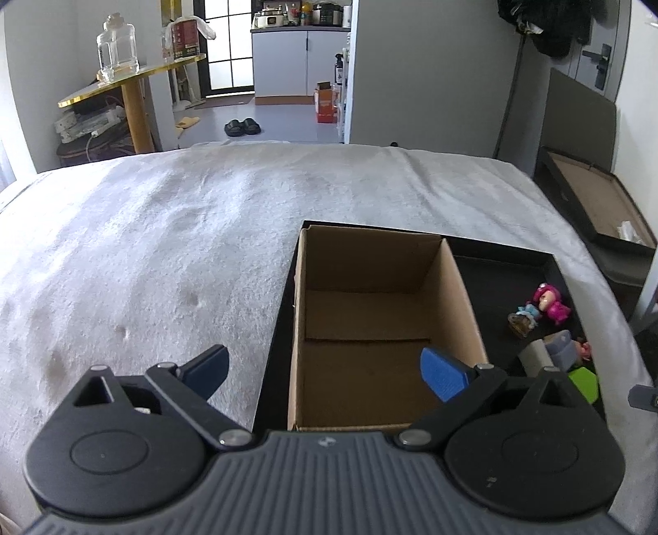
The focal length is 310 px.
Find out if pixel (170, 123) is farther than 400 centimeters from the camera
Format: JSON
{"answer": false}
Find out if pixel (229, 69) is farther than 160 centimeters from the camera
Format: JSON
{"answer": true}
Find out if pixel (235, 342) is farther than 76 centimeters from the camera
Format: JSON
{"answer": false}
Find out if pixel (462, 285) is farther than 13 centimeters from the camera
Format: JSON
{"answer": true}
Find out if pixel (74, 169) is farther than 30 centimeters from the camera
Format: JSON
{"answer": true}
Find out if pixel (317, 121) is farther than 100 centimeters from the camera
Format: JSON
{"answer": true}
